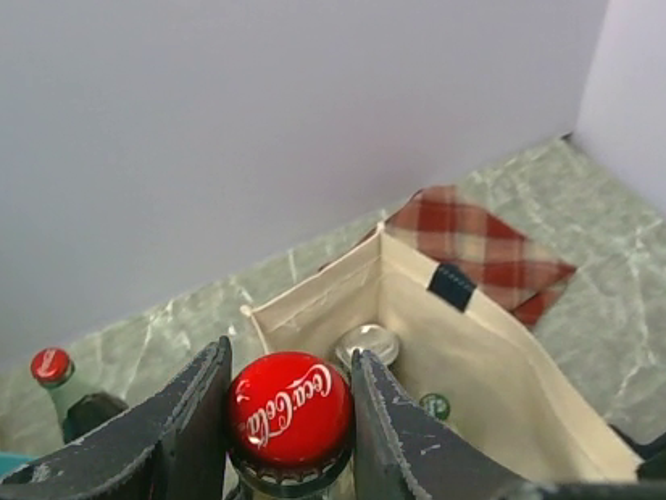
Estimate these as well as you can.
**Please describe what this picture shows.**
A gripper holds a bottle with a red Coca-Cola cap near an open beige fabric box on a marble-patterned surface, with a red checked cloth behind the box and another red-capped bottle to the left.

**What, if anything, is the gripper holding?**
A bottle with a red Coca-Cola cap.

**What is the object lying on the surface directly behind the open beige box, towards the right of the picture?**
It is a red checked cloth.

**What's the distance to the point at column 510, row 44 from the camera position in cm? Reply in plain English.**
Roughly 84.5 centimeters from the viewpoint.

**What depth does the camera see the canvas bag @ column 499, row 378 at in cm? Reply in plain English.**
Its depth is about 53.5 centimeters.

